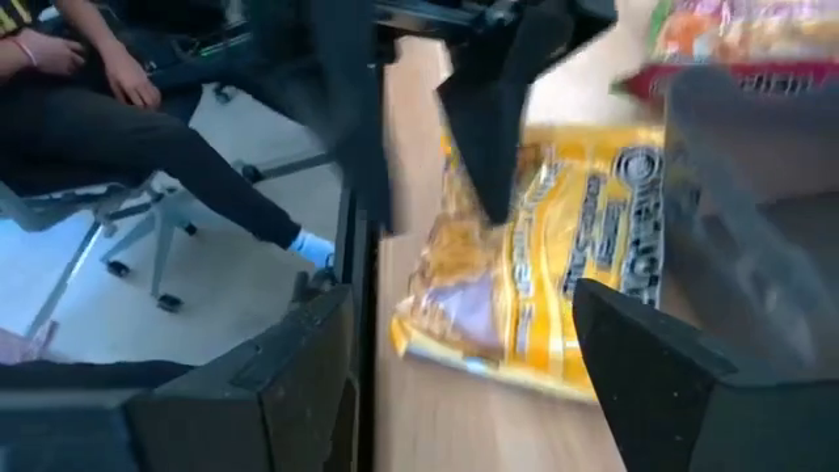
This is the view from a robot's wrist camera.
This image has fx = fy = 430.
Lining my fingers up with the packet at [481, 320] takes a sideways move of 0.6 in right.
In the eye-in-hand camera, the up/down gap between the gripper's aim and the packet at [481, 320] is 1.4 in down.
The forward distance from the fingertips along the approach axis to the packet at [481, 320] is 2.2 in.
